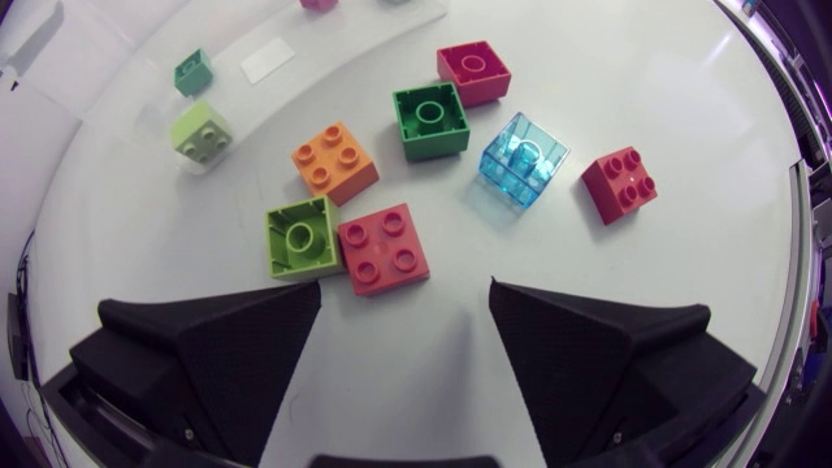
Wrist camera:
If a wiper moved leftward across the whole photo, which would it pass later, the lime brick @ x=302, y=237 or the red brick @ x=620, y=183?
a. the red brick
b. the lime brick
b.

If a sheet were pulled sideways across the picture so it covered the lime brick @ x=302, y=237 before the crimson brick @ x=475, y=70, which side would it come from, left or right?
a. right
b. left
b.

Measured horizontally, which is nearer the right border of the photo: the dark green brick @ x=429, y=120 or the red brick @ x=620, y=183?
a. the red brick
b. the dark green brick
a.

